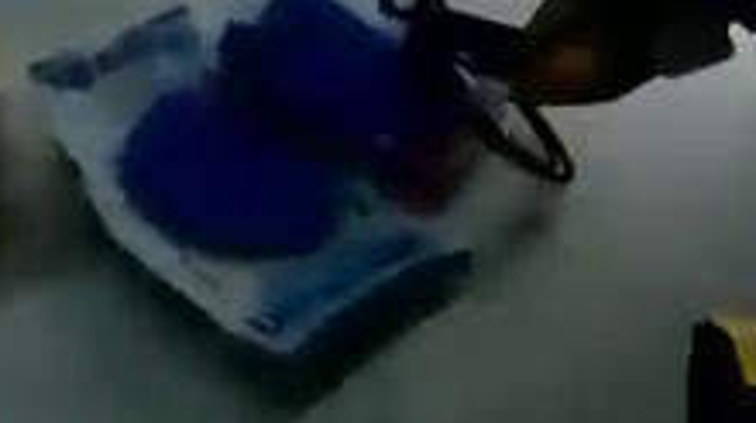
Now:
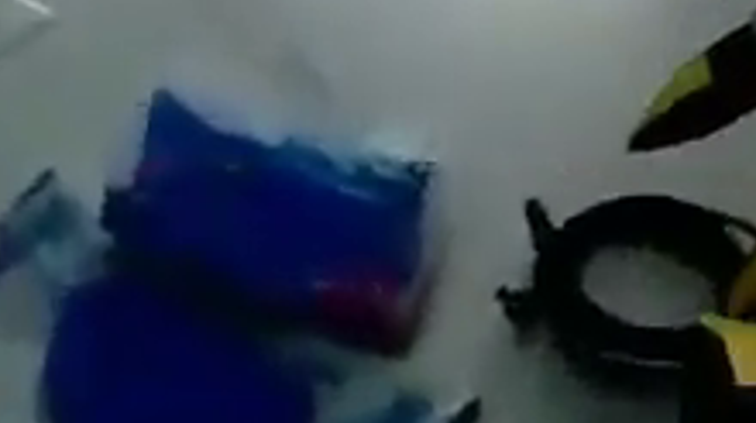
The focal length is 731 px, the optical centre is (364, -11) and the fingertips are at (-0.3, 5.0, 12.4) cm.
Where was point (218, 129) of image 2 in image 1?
[336, 2]
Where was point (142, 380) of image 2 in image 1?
[207, 164]
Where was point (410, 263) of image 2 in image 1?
[446, 143]
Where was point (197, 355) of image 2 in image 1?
[259, 161]
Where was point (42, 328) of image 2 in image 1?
[135, 112]
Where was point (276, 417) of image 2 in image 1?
[304, 220]
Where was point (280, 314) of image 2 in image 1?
[342, 154]
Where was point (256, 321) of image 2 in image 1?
[319, 155]
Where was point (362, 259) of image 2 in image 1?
[416, 132]
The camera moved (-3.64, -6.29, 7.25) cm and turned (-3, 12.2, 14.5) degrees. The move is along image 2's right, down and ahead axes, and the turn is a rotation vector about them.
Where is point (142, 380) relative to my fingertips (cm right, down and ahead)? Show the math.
Same point in image 1: (207, 164)
Lens distortion: too large to triangulate
Estimated depth ≈ 25.3 cm
Right of the camera ≈ -8.9 cm
Down from the camera ≈ 15.6 cm
From the fingertips = (right, down, depth) − fingertips = (-8.9, 15.6, 25.3) − (-0.3, 5.0, 12.4) = (-8.6, 10.6, 12.9) cm
Between the fingers? no
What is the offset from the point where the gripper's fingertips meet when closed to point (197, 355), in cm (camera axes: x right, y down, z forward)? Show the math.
Same point in image 1: (259, 161)
Lens distortion: too large to triangulate
Estimated depth ≈ 26.5 cm
Right of the camera ≈ -6.8 cm
Down from the camera ≈ 14.9 cm
From the fingertips = (right, down, depth) − fingertips = (-6.8, 14.9, 26.5) − (-0.3, 5.0, 12.4) = (-6.5, 9.9, 14.1) cm
Between the fingers? no
